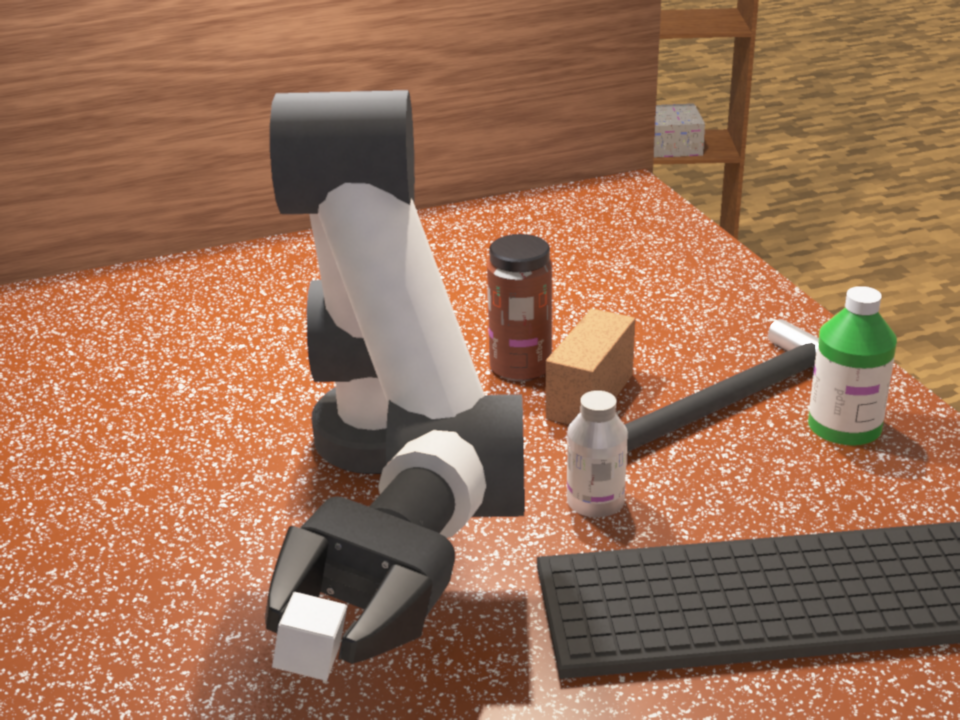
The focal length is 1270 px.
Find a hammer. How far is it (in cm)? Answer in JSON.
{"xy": [730, 386], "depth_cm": 125.6}
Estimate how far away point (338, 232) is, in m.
0.98
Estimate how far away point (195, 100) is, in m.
1.51
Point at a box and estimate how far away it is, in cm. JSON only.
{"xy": [589, 363], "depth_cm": 121.5}
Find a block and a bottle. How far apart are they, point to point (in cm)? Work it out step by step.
Block: at (309, 636), depth ≈ 75.4 cm
Bottle: at (596, 457), depth ≈ 109.1 cm
Difference in the image plane ≈ 21.6 cm
Depth difference = 109.1 − 75.4 = 33.7 cm
Total distance = √(difference in the image plane² + depth difference²) = √(21.6² + 33.7²) = 40.0 cm
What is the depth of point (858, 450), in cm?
120.0
